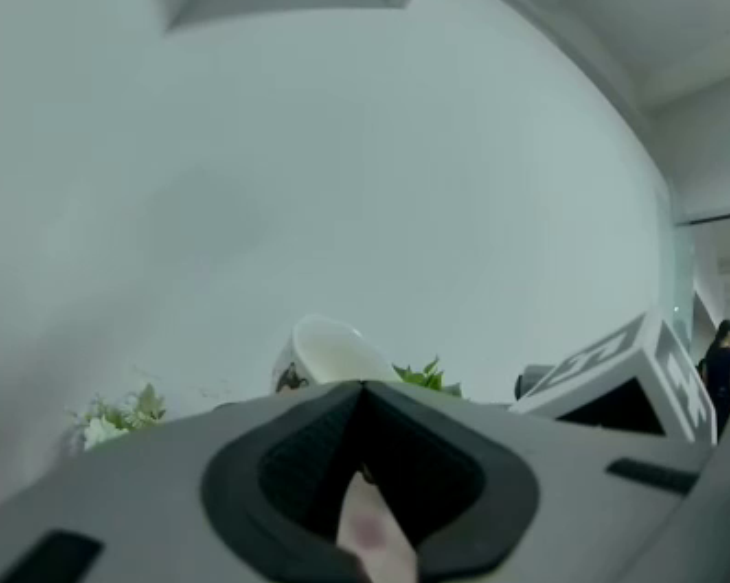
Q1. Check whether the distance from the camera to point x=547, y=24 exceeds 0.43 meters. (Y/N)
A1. Y

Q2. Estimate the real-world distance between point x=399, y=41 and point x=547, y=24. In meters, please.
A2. 1.203

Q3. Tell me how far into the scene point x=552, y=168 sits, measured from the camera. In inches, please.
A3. 32.3

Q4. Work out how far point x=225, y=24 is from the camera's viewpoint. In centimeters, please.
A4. 44.1

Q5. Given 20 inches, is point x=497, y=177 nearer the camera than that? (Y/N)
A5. N

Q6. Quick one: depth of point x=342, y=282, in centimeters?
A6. 56.4

